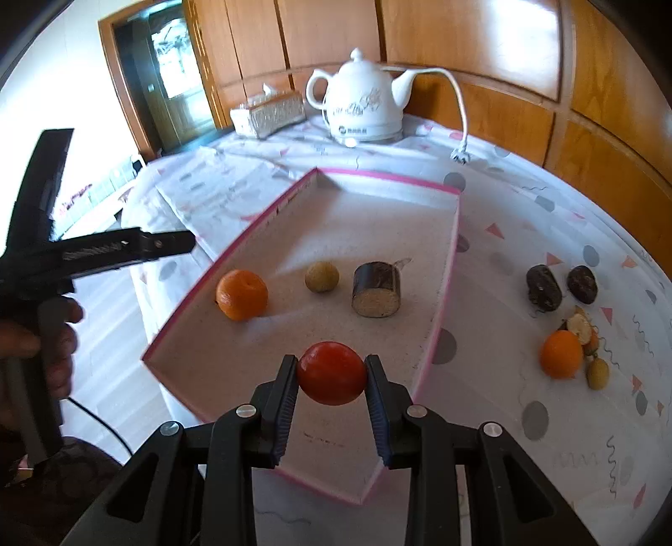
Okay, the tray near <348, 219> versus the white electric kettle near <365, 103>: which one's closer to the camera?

Checking the tray near <348, 219> against the white electric kettle near <365, 103>, the one with less depth is the tray.

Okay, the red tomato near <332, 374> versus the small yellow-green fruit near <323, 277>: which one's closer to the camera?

Checking the red tomato near <332, 374> against the small yellow-green fruit near <323, 277>, the one with less depth is the red tomato.

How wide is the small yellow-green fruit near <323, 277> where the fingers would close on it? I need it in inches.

To grasp the small yellow-green fruit near <323, 277>, the gripper must open about 1.1 in.

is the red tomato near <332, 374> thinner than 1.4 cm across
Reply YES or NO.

NO

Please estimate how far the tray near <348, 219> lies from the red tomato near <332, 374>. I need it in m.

Measured point to point, the tray near <348, 219> and the red tomato near <332, 374> are 0.208 m apart.

